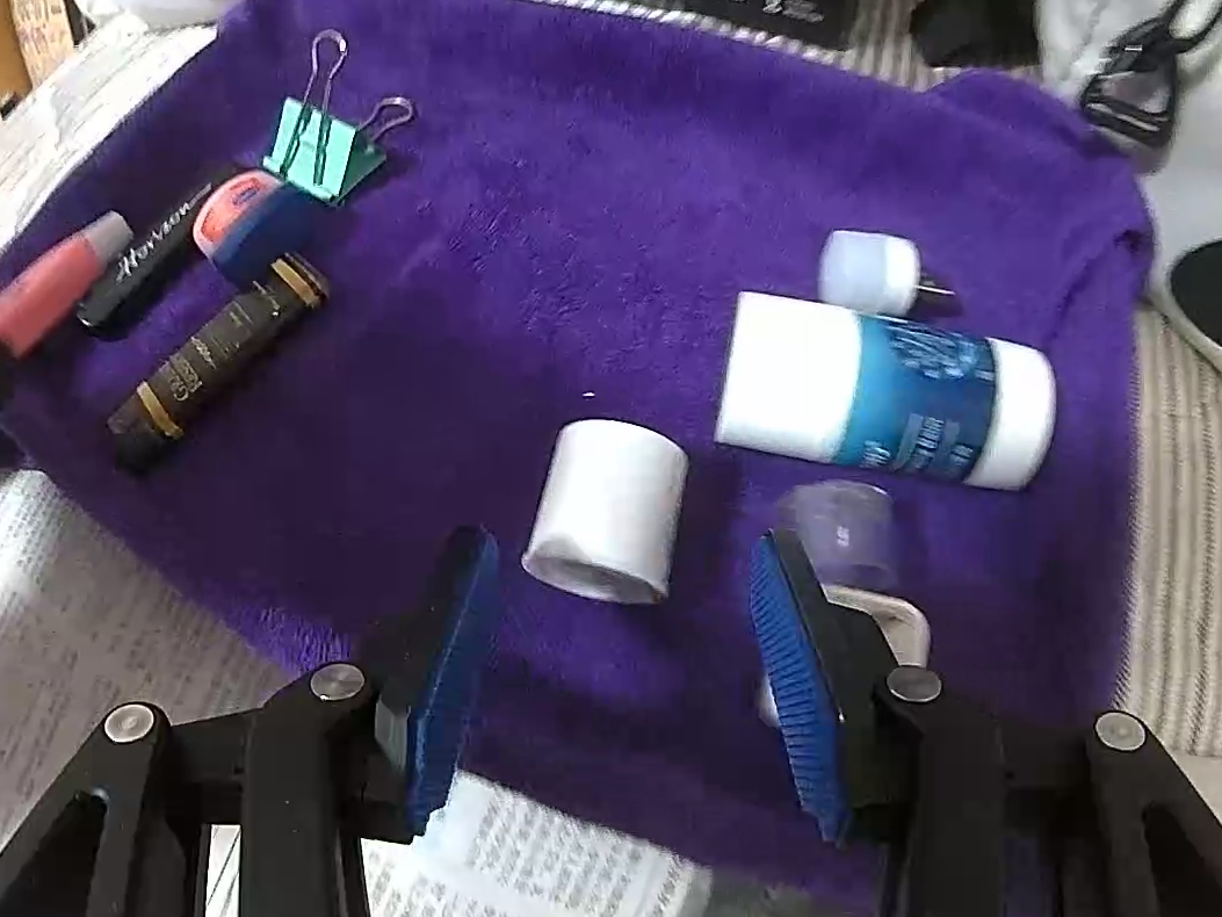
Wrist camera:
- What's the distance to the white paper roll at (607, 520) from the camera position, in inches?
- It's roughly 5.4 in from the lens.
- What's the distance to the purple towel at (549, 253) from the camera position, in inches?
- It's roughly 8.1 in from the lens.
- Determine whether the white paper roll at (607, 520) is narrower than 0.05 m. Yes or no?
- Yes.
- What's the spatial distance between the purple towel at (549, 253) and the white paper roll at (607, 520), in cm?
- It comes to 9.5 cm.
